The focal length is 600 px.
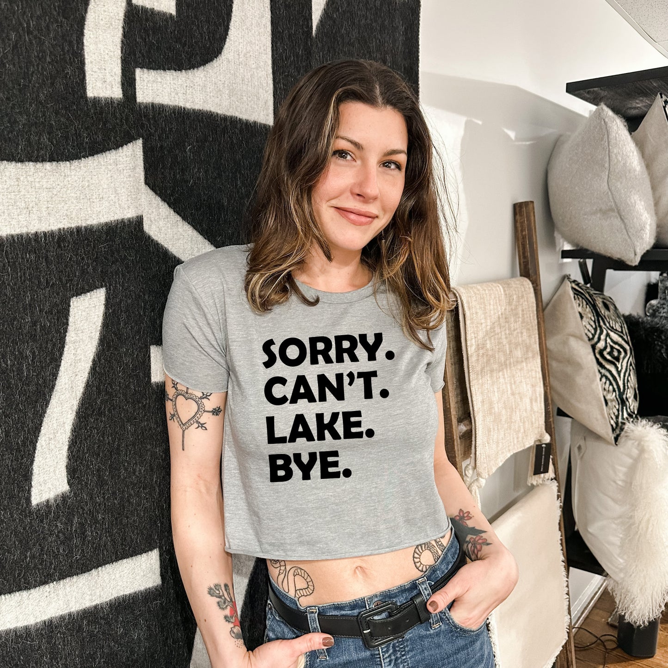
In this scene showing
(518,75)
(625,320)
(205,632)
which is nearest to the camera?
(205,632)

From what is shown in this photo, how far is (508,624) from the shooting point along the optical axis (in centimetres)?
148

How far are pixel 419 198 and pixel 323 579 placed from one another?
619 millimetres

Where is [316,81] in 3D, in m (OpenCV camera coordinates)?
(-0.02, -0.36, 0.85)

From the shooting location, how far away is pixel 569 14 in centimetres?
187

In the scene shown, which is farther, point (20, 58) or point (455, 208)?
point (455, 208)

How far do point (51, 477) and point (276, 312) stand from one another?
14.1 inches

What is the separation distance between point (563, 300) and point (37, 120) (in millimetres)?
1463

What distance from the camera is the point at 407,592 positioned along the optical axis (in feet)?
2.88

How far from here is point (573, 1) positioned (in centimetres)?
187

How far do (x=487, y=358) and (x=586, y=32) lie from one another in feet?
4.26

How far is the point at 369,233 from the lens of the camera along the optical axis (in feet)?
2.92

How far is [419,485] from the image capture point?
93 cm

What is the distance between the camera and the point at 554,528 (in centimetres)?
171

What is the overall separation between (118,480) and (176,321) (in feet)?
0.76

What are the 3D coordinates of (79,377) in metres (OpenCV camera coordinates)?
(-0.32, 0.05, 0.76)

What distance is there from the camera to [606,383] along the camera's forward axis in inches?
66.4

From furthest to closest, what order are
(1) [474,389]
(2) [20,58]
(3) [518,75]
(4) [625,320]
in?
(4) [625,320]
(3) [518,75]
(1) [474,389]
(2) [20,58]

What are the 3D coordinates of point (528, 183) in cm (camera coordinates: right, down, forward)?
(57, -44, 176)

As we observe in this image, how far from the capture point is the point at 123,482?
2.68 feet

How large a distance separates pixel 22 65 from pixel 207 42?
28 centimetres

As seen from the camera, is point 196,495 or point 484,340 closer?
point 196,495
